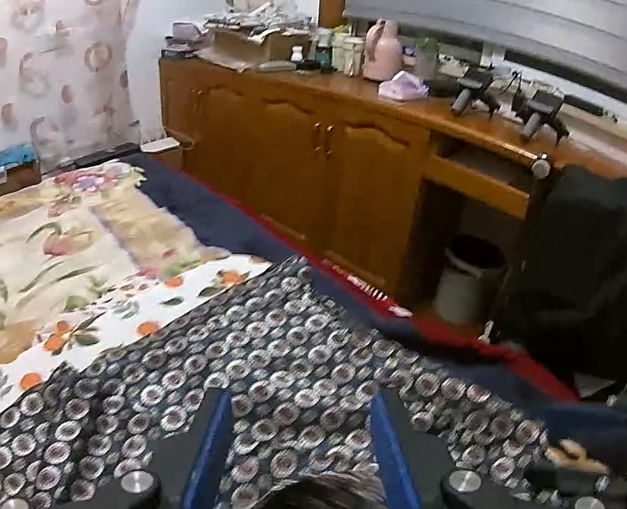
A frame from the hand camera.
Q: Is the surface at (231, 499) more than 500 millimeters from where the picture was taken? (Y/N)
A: N
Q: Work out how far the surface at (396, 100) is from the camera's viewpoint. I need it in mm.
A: approx. 1293 millimeters
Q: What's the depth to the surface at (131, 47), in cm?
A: approx. 183.6 centimeters
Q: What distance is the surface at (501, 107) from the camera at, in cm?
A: approx. 128.0 centimeters
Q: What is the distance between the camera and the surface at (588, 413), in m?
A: approx. 0.224 meters
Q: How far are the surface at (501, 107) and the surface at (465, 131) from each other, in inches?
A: approx. 11.8 inches
